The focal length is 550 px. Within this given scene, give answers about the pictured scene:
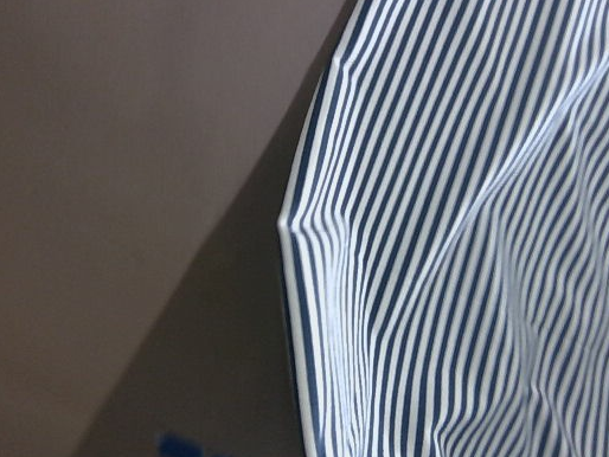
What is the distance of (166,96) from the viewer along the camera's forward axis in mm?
214

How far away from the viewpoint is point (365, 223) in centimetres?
25.7

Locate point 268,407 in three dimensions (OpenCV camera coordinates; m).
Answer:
(-0.016, 0.078, 0.239)

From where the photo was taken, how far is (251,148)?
226 mm

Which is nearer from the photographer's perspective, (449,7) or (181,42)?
(181,42)

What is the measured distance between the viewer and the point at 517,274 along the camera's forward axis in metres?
0.284

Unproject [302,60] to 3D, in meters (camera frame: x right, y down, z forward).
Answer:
(-0.001, -0.070, 0.230)

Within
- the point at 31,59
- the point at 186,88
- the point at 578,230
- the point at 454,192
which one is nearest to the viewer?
the point at 31,59

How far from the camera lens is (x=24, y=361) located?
0.671 ft

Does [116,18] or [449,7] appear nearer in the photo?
[116,18]

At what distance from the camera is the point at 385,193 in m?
0.261

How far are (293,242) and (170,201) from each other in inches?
2.06

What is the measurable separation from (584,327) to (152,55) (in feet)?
0.818

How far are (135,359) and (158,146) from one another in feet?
0.280

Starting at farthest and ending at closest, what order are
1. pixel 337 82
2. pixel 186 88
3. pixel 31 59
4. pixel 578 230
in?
pixel 578 230, pixel 337 82, pixel 186 88, pixel 31 59

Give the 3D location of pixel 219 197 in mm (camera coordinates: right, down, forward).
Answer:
(-34, -13, 223)

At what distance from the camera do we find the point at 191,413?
0.747ft

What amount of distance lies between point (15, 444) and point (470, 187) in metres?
0.227

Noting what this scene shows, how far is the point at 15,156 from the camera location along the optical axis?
0.645 feet

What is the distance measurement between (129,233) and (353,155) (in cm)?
10.5

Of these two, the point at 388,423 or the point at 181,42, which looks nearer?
the point at 181,42

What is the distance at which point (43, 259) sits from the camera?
20.3cm

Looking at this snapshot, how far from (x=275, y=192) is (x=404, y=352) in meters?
0.100
